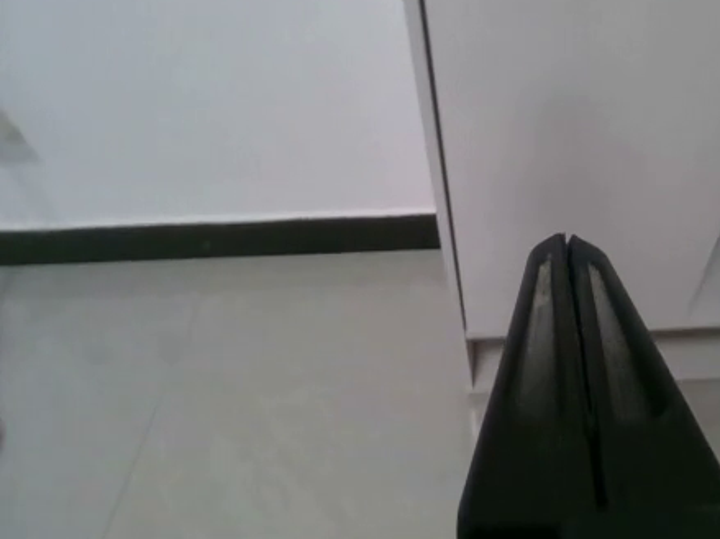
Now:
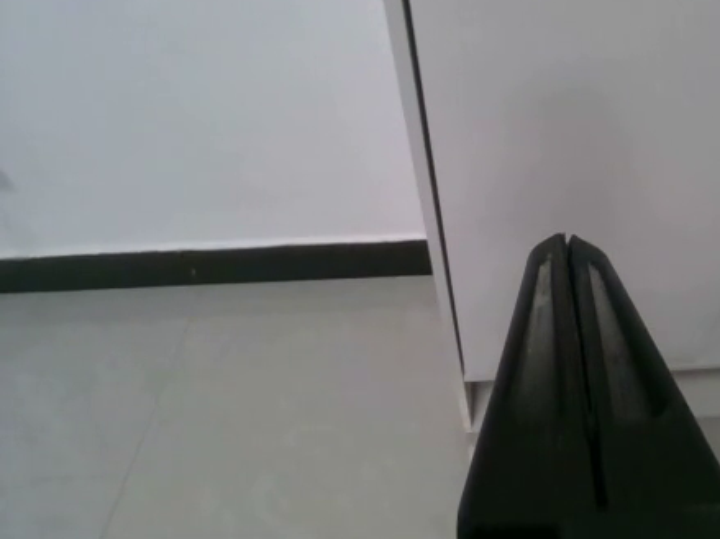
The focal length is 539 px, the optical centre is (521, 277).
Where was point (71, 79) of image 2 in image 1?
[97, 55]
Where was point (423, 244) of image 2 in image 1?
[432, 219]
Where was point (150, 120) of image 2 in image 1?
[170, 95]
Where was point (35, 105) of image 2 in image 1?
[62, 80]
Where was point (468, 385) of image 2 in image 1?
[469, 344]
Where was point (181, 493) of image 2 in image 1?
[198, 450]
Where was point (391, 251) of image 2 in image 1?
[399, 225]
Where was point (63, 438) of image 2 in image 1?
[84, 399]
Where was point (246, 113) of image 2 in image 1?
[261, 89]
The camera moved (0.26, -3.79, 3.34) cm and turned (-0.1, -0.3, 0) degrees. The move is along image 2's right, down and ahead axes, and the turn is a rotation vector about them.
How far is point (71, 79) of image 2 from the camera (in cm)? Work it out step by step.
Match in image 1: (97, 55)
Lens distortion: small
With the camera's turn undone = (97, 55) rotated by (0.1, 0.3, 0) degrees = (101, 55)
Parallax in x = 101 − 71 = 30 px
Pixels from centre = 101 − 521 = -420 px
Depth = (focal length × move right − pixels from centre × move ahead) ÷ parallax = (539 × 0.26 − (-420) × 3.34) ÷ 30 = (140.14 − (-1402.8)) ÷ 30 = 1542.94 ÷ 30 = 51.4 cm
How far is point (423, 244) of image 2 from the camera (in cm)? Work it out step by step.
Match in image 1: (432, 219)
Lens distortion: small
With the camera's turn undone = (432, 219) rotated by (0.1, 0.3, 0) degrees = (435, 218)
Parallax in y = 218 − 244 = -26 px
Pixels from centre = 218 − 277 = -59 px
Depth = (focal length × move down − pixels from centre × move ahead) ÷ parallax = (539 × (-3.79) − (-59) × 3.34) ÷ (-26) = (-2042.81 − (-197.06)) ÷ (-26) = -1845.75 ÷ (-26) = 71.0 cm
